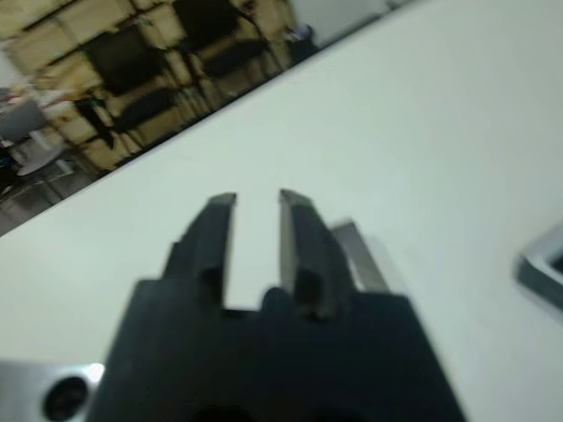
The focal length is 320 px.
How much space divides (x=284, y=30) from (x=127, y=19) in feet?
3.618

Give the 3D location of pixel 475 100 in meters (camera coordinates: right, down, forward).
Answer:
(0.215, -0.123, 0.380)

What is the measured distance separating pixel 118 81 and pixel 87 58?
0.232 metres

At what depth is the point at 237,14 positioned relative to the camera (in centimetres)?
212.3

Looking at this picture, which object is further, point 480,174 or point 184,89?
point 184,89

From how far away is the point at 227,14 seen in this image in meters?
2.099

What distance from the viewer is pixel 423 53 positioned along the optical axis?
0.517 m

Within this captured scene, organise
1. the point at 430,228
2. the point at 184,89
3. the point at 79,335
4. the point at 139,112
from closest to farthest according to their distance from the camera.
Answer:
the point at 430,228 → the point at 79,335 → the point at 139,112 → the point at 184,89

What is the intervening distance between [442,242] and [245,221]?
19.8cm

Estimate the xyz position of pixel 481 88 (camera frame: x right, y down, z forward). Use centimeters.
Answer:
(23.0, -14.0, 39.3)

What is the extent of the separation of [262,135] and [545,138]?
347 mm

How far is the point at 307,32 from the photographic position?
2305 millimetres

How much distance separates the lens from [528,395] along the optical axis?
16.7 cm

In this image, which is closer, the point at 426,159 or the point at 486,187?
the point at 486,187

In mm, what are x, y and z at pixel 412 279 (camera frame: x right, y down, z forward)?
(96, 51, 240)

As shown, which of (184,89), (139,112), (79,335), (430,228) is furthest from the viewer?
(184,89)

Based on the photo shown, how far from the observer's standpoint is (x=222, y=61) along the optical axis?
80.99 inches

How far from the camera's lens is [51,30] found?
2044mm

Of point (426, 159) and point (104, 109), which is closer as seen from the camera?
point (426, 159)

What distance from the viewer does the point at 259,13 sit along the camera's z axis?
2.323m

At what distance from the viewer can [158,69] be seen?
213.5 centimetres

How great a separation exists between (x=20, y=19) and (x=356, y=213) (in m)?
2.745

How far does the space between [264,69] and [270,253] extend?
8.083 ft
